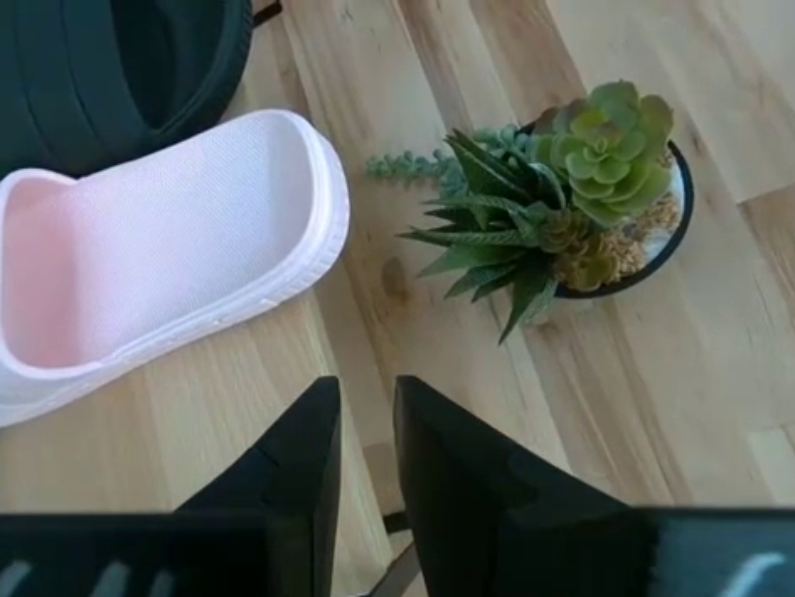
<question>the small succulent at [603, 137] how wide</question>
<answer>Approx. 2 inches</answer>
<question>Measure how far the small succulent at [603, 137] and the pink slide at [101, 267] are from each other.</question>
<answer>Approx. 10 inches</answer>
